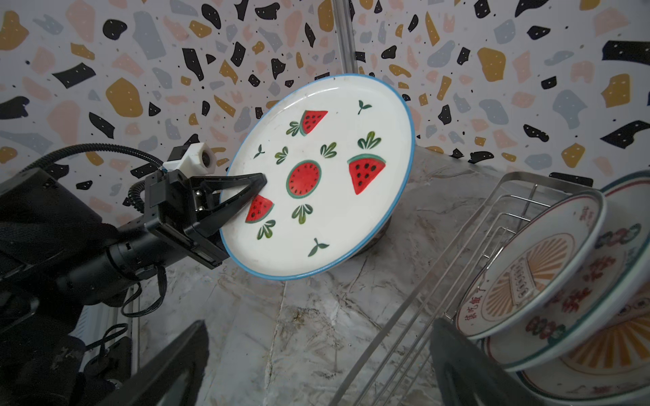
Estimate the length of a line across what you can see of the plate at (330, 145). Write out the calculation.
Actual size ≈ 19.9 cm
Edge pixels: (253, 273), (381, 81)
Size in the image = √((381 − 253)² + (273 − 81)²) = 231 px
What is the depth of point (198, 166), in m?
0.287
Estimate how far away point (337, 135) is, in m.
0.225
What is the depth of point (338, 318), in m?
0.342
